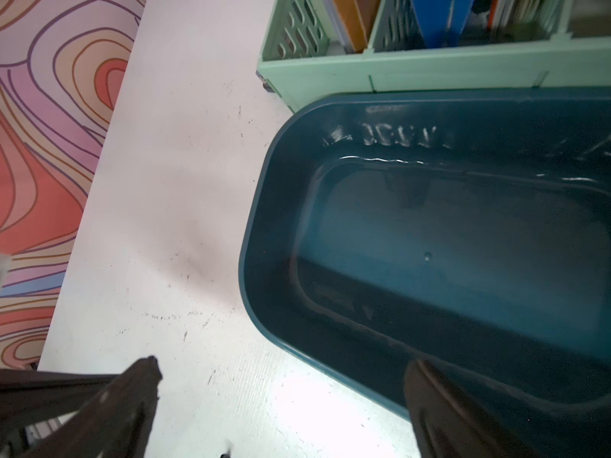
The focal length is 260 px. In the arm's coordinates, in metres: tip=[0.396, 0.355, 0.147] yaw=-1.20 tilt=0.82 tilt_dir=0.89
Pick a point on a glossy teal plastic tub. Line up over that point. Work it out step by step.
Glossy teal plastic tub: pixel (456, 226)
Where the gripper would land: (363, 330)
Gap right in the picture: about 0.071 m
Gap up in the picture: about 0.073 m
Picture right, in the arm's axes = (cos(yaw), sin(yaw)) = (cos(-1.20), sin(-1.20)) = (0.362, -0.932)
Picture up, in the arm's axes = (-sin(yaw), cos(yaw)) = (0.932, 0.362)
Move = gap right * picture right + gap up * picture up = 0.071 * (0.362, -0.932) + 0.073 * (0.932, 0.362) = (0.094, -0.040) m
Target = tip + move = (0.396, 0.355) + (0.094, -0.040) = (0.490, 0.315) m
Length of the move = sqrt(0.094^2 + (-0.040)^2) = 0.102 m
Lined up to begin with (within 0.02 m)? 0.102 >= 0.02, so no
